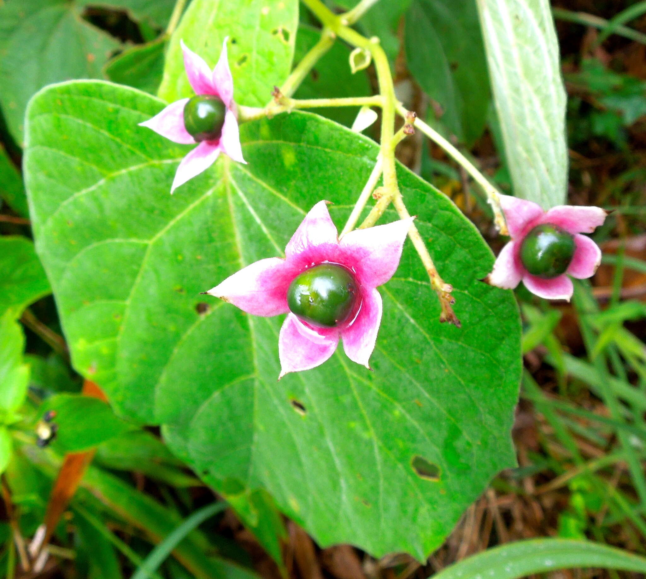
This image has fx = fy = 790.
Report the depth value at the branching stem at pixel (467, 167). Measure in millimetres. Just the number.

94

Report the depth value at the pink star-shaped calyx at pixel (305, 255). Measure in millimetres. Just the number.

86

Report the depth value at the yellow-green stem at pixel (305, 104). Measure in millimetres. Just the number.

98

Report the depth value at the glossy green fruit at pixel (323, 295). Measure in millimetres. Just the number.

83

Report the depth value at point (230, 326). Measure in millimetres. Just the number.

121

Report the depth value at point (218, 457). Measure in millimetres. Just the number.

130

